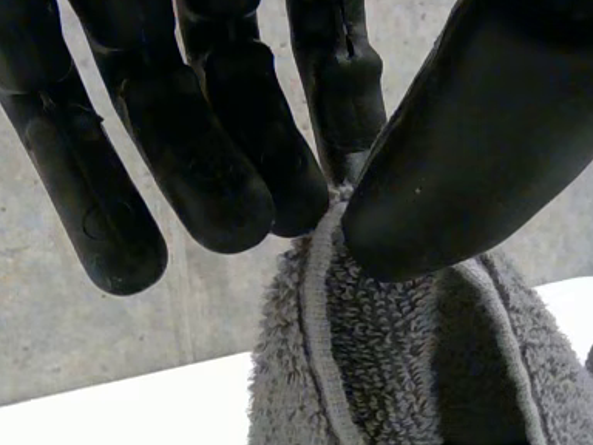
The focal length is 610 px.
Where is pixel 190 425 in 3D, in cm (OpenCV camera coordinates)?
(-8.7, 16.7, 48.5)

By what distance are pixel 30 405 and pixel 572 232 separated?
778 millimetres

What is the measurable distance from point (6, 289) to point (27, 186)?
0.10 m

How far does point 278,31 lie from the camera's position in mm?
678

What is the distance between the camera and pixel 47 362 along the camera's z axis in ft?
1.88

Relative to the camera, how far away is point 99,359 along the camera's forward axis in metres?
0.60

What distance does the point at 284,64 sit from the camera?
681 millimetres

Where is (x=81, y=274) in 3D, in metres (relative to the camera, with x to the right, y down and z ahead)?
(-0.208, 0.051, 0.586)

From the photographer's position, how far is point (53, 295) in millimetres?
574

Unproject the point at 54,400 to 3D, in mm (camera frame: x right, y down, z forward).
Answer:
(-227, 168, 557)

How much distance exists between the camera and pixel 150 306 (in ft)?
2.03

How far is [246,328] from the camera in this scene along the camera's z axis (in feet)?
2.20

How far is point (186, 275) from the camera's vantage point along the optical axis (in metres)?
0.64

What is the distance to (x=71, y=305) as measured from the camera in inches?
22.94

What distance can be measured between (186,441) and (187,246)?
231 millimetres
